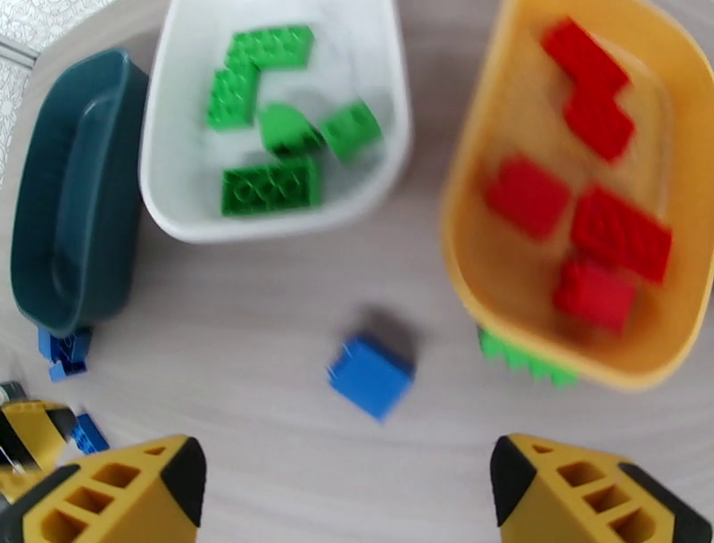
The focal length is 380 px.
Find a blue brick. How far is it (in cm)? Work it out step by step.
Location: (370, 376)
Edges: (342, 354), (401, 396)
Apparent size = √((401 − 342)² + (396 − 354)²) = 72 px
True size ≈ 3.9 cm
Distance from the camera = focal length × true size / apparent size = 380 × 3.9 / 72 = 20.6 cm
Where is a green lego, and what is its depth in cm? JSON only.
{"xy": [351, 129], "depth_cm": 20.5}
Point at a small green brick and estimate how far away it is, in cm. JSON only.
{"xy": [234, 95], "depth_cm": 23.3}
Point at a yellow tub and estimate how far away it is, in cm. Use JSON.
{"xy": [504, 274], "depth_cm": 21.0}
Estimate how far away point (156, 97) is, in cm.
19.7
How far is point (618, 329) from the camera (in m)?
0.168
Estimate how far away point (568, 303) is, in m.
0.178
